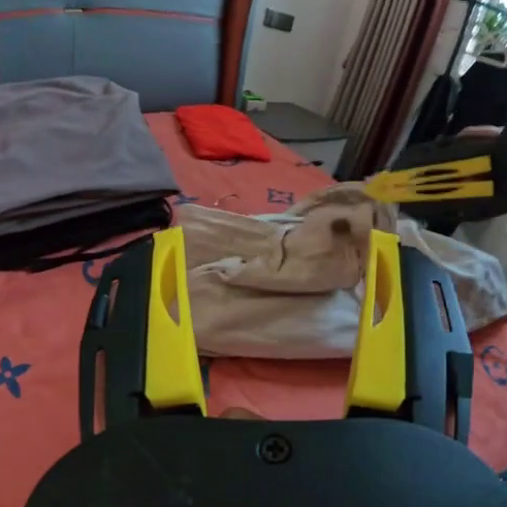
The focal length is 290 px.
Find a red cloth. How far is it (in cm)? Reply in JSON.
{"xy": [216, 132], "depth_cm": 81.4}
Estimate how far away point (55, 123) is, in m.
0.41
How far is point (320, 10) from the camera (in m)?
1.43
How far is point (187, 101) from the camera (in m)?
1.01
